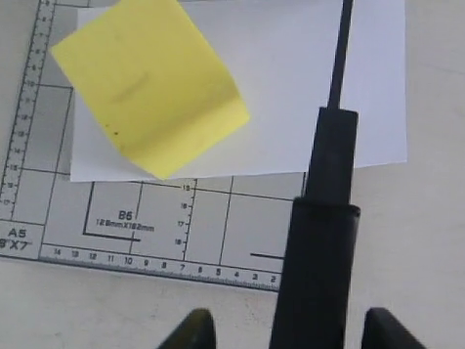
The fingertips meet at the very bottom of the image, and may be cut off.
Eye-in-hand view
quick check: the paper seen at (159, 92) left or right of the tool tip left
in gripper frame, up/down to the paper seen at (159, 92) (centimetres)? A rough figure will do. Number only. Count down as positive. -5
